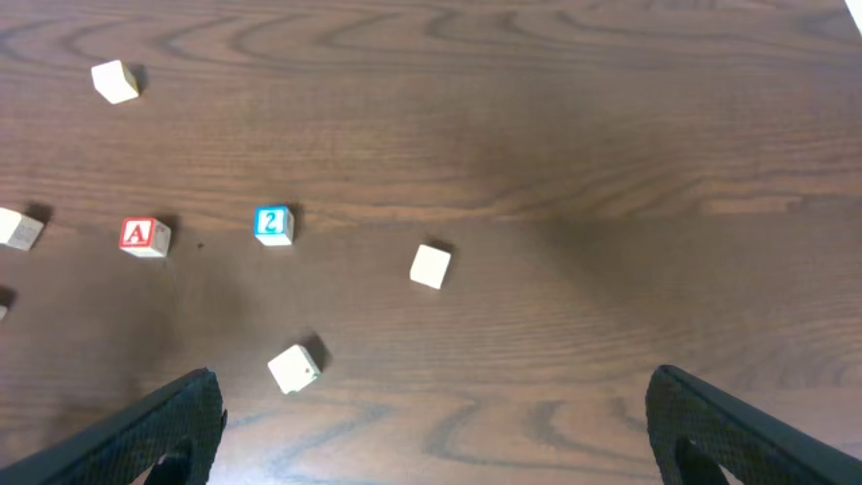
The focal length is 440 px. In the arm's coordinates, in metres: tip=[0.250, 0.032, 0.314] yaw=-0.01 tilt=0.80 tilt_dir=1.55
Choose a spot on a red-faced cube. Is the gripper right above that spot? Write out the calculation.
Red-faced cube: pixel (144, 235)
Going straight down, the gripper lands at: (424, 407)
Offset right in the picture: about -0.269 m
Offset up in the picture: about 0.151 m
Picture right, in the arm's axes = (cos(yaw), sin(yaw)) = (cos(-0.01), sin(-0.01)) = (1.000, -0.010)
Picture up, in the arm's axes = (-sin(yaw), cos(yaw)) = (0.010, 1.000)
Move = offset right * picture right + offset up * picture up = -0.269 * (1.000, -0.010) + 0.151 * (0.010, 1.000) = (-0.267, 0.154) m
Target = tip + move = (0.250, 0.032) + (-0.267, 0.154) = (-0.017, 0.186) m
Distance to move = sqrt((-0.267)^2 + 0.154^2) = 0.308 m
Lined up (within 0.02 m)? 0.308 >= 0.02, so no
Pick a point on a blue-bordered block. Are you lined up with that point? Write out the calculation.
Blue-bordered block: pixel (274, 217)
Going straight down, the gripper lands at: (424, 407)
Offset right in the picture: about -0.146 m
Offset up in the picture: about 0.171 m
Picture right, in the arm's axes = (cos(yaw), sin(yaw)) = (cos(-0.01), sin(-0.01)) = (1.000, -0.010)
Picture up, in the arm's axes = (-sin(yaw), cos(yaw)) = (0.010, 1.000)
Move = offset right * picture right + offset up * picture up = -0.146 * (1.000, -0.010) + 0.171 * (0.010, 1.000) = (-0.144, 0.172) m
Target = tip + move = (0.250, 0.032) + (-0.144, 0.172) = (0.106, 0.204) m
Distance to move = sqrt((-0.144)^2 + 0.172^2) = 0.224 m
Lined up (within 0.02 m)? 0.224 >= 0.02, so no
